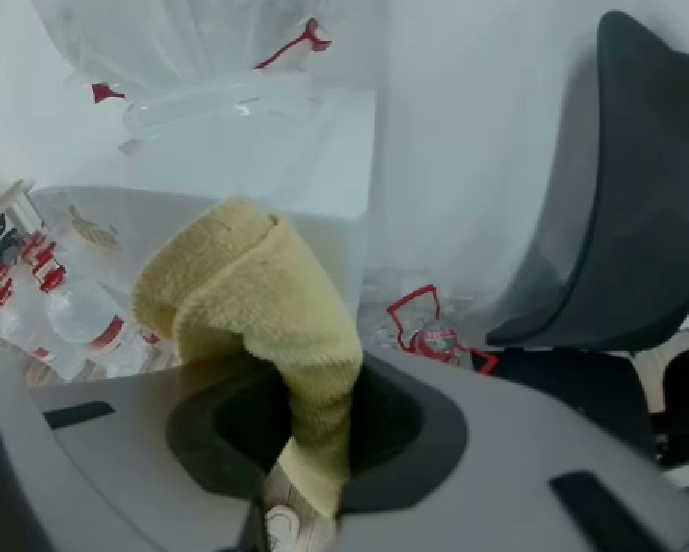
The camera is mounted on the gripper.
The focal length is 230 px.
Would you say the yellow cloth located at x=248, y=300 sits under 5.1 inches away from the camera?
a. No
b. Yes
b. Yes
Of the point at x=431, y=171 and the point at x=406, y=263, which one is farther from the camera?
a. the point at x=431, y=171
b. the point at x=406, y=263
b. the point at x=406, y=263
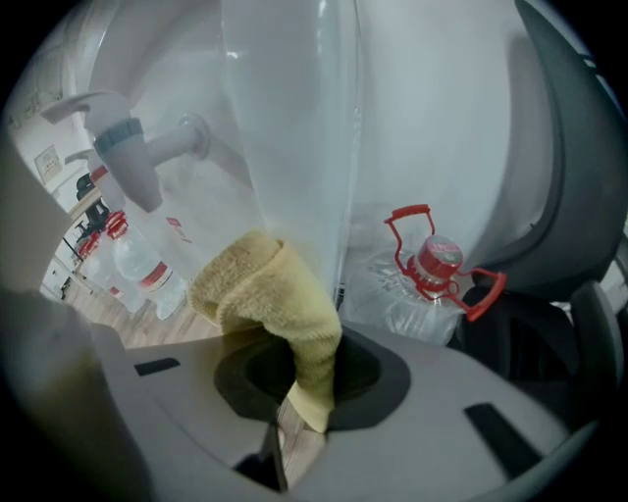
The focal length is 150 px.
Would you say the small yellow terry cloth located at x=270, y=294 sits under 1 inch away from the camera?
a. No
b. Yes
a. No
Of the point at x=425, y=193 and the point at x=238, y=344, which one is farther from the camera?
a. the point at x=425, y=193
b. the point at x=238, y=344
a. the point at x=425, y=193
